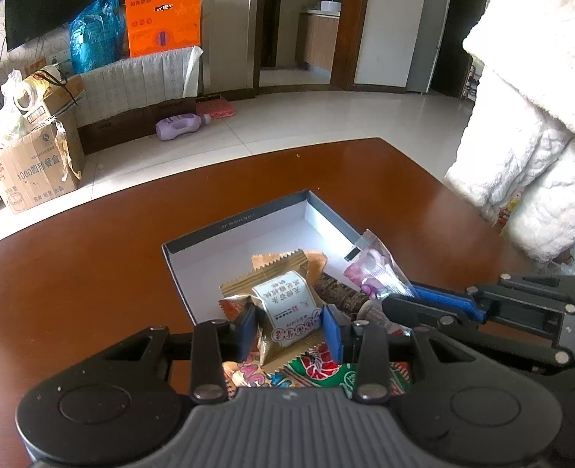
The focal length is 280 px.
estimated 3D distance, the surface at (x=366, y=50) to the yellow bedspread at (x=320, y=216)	can't see any yellow bedspread
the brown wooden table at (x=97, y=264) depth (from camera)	0.27 meters
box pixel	(x=246, y=222)
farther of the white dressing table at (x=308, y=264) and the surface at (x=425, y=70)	not in frame
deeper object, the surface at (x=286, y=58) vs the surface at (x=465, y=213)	the surface at (x=286, y=58)
